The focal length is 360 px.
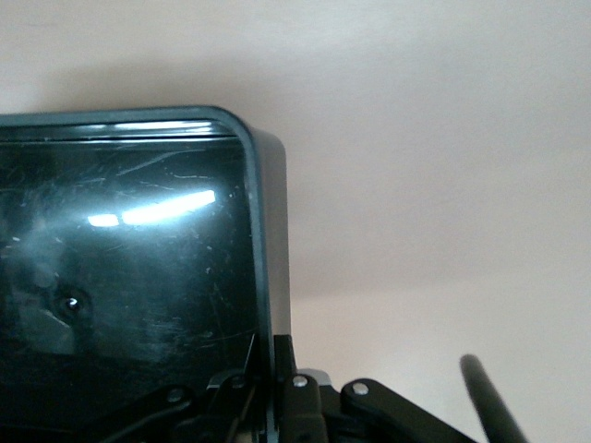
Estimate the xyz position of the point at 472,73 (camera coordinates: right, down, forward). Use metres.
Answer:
(0.167, -0.143, 0.339)

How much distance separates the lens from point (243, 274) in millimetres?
226

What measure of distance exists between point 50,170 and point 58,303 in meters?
0.099

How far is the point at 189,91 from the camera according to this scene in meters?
0.327

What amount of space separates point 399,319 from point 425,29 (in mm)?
326

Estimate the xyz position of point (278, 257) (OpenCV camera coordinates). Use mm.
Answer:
(-9, 16, 166)

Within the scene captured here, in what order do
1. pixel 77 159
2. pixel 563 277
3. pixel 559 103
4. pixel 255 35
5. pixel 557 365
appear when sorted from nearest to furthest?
pixel 77 159 < pixel 255 35 < pixel 559 103 < pixel 563 277 < pixel 557 365

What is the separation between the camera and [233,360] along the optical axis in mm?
243

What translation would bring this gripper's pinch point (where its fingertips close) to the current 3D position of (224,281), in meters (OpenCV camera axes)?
(-0.036, -0.022, 0.068)

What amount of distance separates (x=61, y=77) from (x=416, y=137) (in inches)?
13.23

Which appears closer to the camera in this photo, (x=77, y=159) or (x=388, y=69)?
(x=77, y=159)

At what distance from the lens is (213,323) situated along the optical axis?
9.44 inches

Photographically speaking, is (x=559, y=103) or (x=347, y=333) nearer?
(x=559, y=103)

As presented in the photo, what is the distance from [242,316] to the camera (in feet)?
0.765

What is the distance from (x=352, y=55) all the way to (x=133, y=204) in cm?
23.1

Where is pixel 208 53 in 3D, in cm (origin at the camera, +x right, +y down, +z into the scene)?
(-8.0, -15.0, 31.6)

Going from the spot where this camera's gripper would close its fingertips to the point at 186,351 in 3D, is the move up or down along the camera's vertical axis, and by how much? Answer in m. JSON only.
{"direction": "down", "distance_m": 0.030}

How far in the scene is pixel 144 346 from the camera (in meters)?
0.253

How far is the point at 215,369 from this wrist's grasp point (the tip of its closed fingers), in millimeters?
104

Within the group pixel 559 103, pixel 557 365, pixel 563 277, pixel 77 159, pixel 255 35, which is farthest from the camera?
pixel 557 365

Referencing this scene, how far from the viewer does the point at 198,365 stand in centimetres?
24.9

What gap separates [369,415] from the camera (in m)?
0.099

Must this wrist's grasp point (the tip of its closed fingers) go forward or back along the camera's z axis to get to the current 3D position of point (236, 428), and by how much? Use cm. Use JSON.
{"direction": "back", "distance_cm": 7.4}

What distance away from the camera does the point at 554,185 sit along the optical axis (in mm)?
393

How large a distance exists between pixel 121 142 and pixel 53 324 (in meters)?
0.154

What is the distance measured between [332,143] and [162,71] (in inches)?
6.73

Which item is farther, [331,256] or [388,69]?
[331,256]
